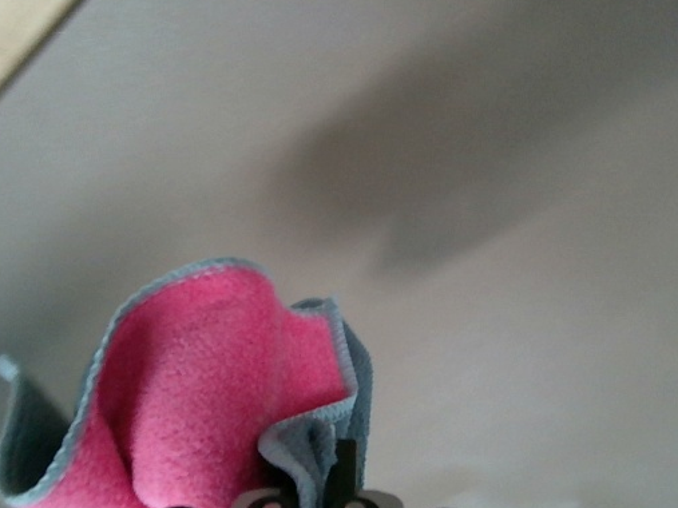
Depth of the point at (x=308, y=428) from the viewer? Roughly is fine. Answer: 0.15 m
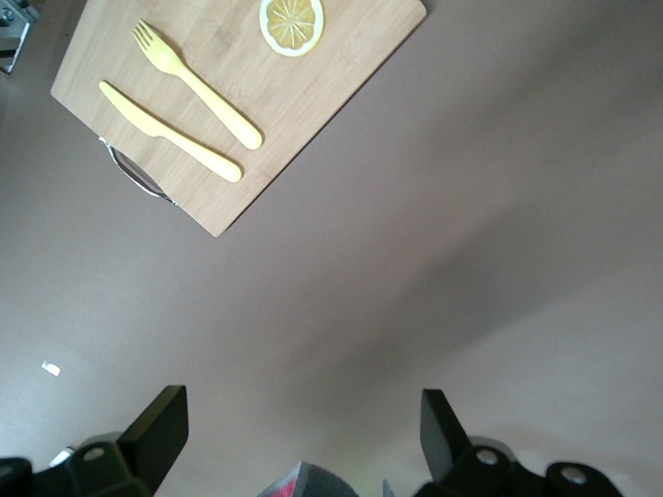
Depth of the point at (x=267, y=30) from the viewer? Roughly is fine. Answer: 0.36 m
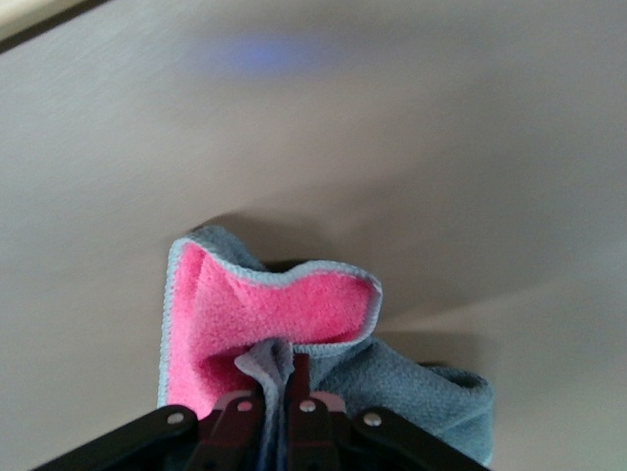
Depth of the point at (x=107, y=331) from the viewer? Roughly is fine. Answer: 0.17 m
